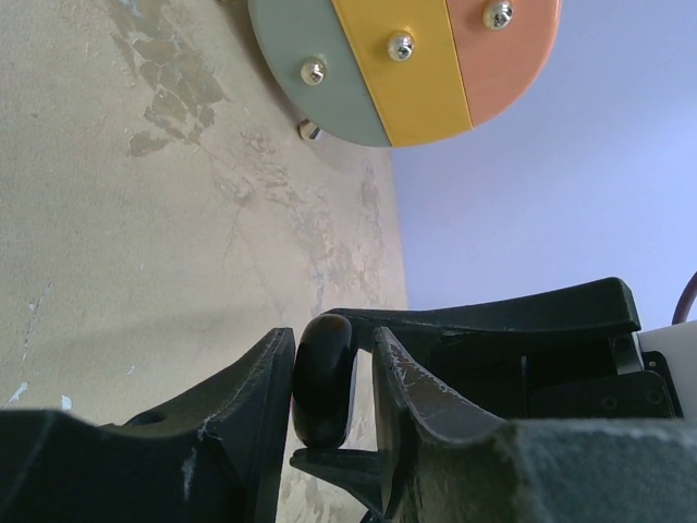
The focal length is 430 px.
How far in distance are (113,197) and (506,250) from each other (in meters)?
0.643

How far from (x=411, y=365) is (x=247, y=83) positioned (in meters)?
0.341

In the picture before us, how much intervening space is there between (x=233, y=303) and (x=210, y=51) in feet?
0.643

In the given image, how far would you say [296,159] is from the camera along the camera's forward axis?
1.448ft

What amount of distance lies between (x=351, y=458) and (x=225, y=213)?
23.0 centimetres

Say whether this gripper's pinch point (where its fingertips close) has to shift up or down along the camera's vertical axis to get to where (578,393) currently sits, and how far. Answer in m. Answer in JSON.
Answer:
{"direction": "down", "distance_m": 0.026}

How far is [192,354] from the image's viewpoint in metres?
0.275

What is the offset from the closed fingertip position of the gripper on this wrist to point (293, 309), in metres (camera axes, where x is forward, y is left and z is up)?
(0.253, 0.049, -0.017)

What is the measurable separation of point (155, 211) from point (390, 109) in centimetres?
23.1

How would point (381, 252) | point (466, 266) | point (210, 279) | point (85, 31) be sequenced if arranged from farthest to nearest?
point (466, 266)
point (381, 252)
point (210, 279)
point (85, 31)

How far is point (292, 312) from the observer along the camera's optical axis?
399 mm

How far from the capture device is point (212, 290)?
301mm

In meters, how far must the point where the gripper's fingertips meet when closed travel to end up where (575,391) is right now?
0.101

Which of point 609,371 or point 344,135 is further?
point 344,135

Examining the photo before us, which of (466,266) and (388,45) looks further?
(466,266)

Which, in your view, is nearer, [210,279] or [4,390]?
[4,390]

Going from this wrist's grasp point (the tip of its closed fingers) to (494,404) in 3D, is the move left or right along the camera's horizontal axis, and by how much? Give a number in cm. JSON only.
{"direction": "right", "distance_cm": 7.0}

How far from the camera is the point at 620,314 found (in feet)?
0.520

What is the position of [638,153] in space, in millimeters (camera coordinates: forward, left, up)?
(665, -452, 178)

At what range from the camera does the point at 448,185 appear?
774 millimetres

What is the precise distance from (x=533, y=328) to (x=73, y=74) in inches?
10.10

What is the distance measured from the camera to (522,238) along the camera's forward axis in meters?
0.728

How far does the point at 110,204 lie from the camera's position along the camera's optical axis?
0.759 feet

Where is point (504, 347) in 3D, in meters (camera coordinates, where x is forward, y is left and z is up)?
(0.176, -0.063, -0.034)

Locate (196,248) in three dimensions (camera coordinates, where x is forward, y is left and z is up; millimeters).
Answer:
(290, 108, 11)

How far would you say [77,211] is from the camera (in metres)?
0.213

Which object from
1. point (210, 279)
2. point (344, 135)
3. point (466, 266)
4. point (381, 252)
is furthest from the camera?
point (466, 266)
